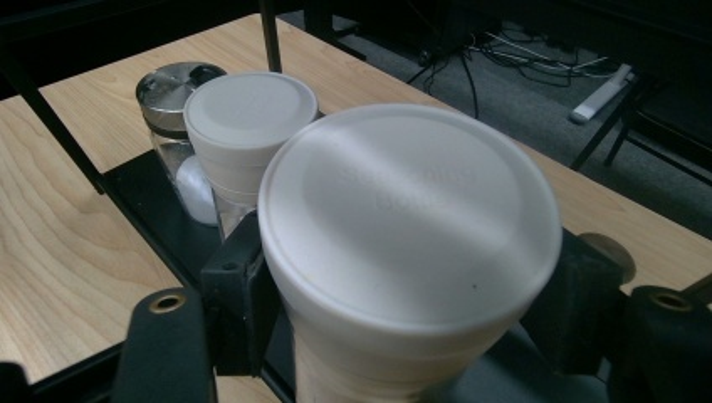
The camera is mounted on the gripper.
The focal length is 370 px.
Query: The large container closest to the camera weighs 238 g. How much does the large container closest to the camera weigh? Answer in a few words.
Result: It weighs 238 g.
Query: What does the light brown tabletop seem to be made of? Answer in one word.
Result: Wood
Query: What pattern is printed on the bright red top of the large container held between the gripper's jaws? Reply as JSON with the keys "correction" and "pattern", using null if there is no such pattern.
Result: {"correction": "The top of the large container is white, not bright red.", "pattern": null}
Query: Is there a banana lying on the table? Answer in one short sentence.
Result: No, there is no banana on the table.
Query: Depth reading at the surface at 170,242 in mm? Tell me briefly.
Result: Approximately 267 mm.
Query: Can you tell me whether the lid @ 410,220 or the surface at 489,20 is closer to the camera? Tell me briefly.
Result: The lid @ 410,220 is the nearer one.
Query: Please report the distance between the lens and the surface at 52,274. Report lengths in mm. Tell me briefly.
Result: I'd say 258 mm.
